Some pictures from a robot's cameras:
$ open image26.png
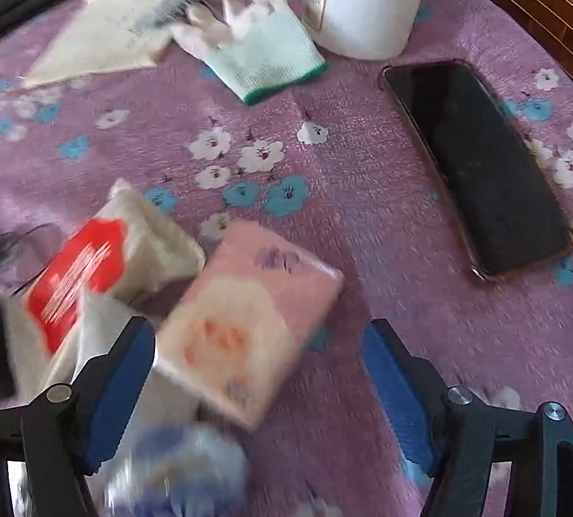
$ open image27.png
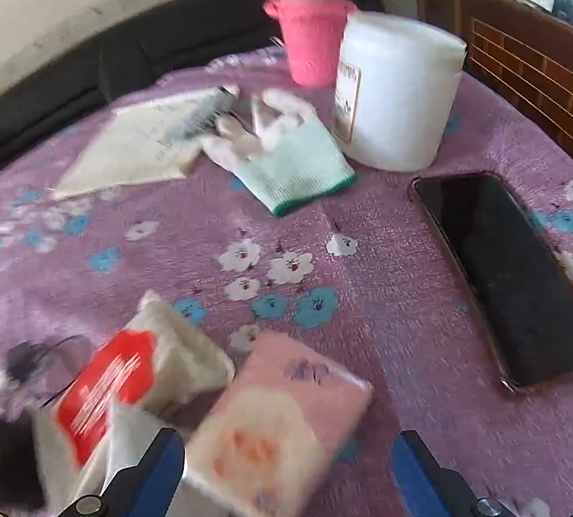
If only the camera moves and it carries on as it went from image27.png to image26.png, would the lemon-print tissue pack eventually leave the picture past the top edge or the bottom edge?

the top edge

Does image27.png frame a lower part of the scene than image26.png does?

no

